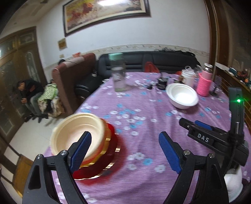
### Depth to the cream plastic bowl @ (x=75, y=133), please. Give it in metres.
0.247 m

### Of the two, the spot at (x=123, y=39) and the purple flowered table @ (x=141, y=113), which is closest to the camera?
the purple flowered table @ (x=141, y=113)

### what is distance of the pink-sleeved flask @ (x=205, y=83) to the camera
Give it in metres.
0.372 m

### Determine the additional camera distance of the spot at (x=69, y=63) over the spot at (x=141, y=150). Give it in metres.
0.879 m

